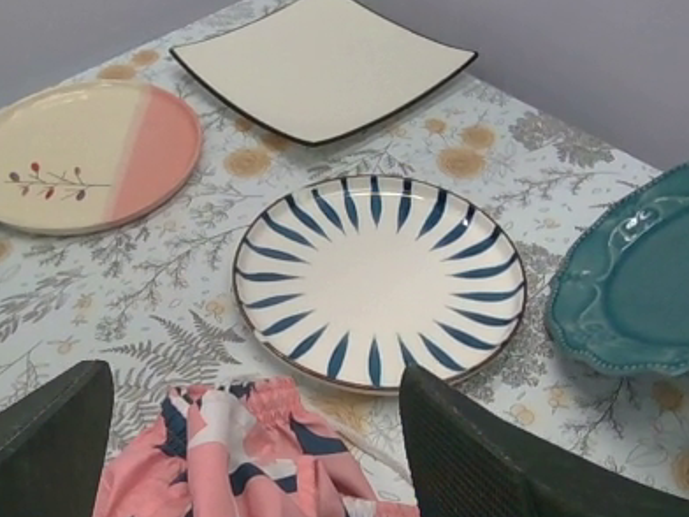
[request] If the round cream plate near (x=78, y=159) were pushed sideways toward the image's middle, would it go left or right?
[reply] Right.
[request] In the picture, is moving to the round cream plate near (x=78, y=159) from the centre a move towards or away from the left edge?
[reply] Towards.
